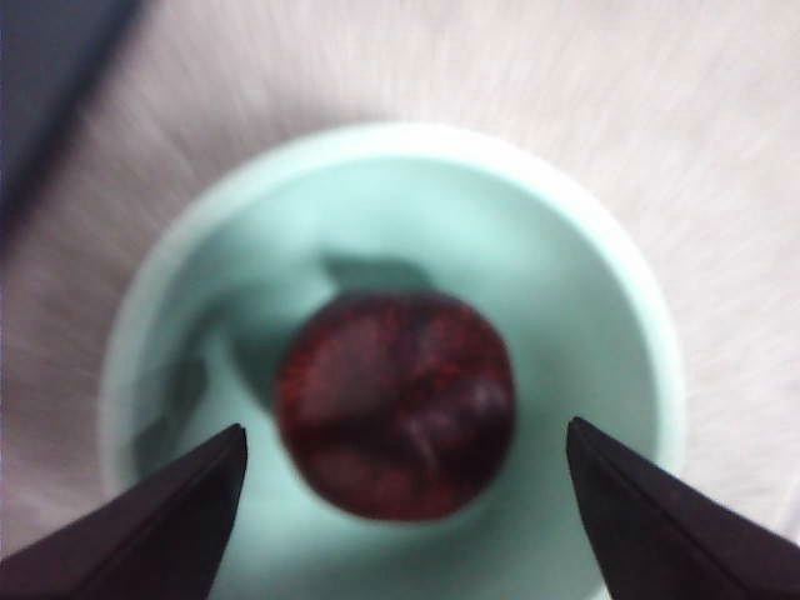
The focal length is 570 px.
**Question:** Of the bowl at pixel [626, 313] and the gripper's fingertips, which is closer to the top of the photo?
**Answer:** the bowl at pixel [626, 313]

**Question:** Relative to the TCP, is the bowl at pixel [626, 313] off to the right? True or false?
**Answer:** true

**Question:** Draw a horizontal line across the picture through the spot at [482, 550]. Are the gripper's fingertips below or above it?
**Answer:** above

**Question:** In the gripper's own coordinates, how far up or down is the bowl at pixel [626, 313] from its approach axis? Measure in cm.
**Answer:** up 2.2 cm

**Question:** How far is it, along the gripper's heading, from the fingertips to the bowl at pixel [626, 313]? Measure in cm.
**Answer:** 1.7 cm

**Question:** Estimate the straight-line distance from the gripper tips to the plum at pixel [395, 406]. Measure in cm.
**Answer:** 1.1 cm

